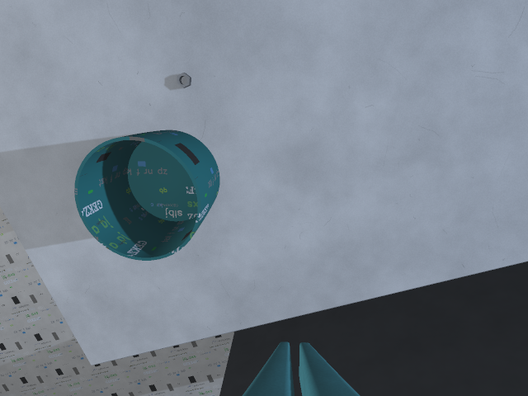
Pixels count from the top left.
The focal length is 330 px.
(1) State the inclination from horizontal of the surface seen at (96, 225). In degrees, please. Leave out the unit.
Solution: 90
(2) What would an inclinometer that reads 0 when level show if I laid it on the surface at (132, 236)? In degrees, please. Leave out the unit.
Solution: 89
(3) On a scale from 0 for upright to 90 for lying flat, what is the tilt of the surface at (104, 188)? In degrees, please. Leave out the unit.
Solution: 1
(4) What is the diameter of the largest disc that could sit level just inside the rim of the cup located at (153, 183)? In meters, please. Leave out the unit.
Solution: 0.079
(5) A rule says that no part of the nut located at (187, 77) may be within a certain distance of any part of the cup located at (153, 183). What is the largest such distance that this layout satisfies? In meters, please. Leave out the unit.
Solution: 0.033
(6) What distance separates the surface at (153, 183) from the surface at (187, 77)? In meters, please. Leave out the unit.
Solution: 0.091
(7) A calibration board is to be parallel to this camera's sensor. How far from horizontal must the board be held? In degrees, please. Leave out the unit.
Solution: 17
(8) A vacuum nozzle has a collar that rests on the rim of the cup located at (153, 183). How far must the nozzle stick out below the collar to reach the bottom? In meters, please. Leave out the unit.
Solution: 0.065
